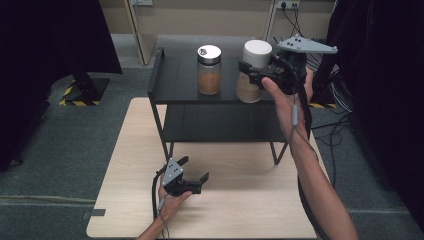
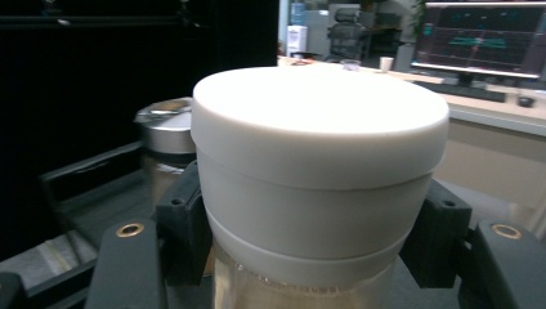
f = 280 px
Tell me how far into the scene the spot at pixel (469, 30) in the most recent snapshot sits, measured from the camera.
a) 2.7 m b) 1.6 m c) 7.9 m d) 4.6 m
b)
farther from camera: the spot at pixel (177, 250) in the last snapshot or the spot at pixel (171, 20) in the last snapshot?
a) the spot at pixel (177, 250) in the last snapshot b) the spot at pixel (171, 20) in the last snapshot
b)
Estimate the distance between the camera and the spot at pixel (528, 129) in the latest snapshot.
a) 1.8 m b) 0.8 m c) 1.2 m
c)
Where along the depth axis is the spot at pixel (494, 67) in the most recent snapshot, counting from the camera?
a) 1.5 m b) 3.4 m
a)
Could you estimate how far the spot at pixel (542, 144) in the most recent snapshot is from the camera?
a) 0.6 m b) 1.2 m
b)
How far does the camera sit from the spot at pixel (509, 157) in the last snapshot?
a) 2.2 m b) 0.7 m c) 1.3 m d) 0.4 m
c)
